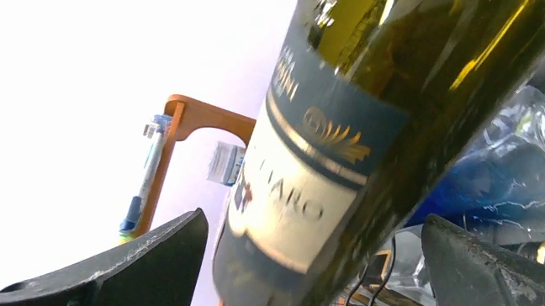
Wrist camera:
If the image were rotated 180 degrees, which side of the blue bottle seen at <513, 166> would the wine bottle seen at <414, 48> be on, left or right?
Right

Which appears later when sweeping across the photo from left to right, the label seen at <327, 129> or the blue bottle seen at <513, 166>?
The blue bottle

If a crop box centered on the label seen at <327, 129> were slid until it was centered on the wine bottle seen at <414, 48>, would it slide right or left?
Right

If you cropped rows off the top of the photo one at a time, which of the wine bottle seen at <414, 48> or the label seen at <327, 129> would disappear first?
The wine bottle

Assuming the blue bottle seen at <513, 166> and the label seen at <327, 129> were identical in real size, which would cover fewer pixels, the label seen at <327, 129> or the blue bottle seen at <513, 166>?
The blue bottle

